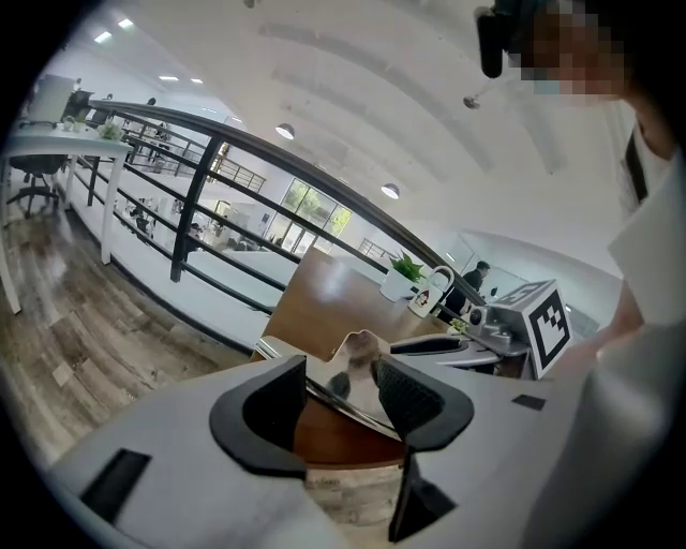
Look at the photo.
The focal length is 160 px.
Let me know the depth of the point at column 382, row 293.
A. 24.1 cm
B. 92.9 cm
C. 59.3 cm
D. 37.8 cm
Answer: C
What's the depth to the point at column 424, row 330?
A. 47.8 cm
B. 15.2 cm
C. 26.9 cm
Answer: A
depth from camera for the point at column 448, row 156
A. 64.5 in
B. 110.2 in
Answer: B
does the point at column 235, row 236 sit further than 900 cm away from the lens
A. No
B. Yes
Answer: A
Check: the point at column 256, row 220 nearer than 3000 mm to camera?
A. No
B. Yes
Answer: A
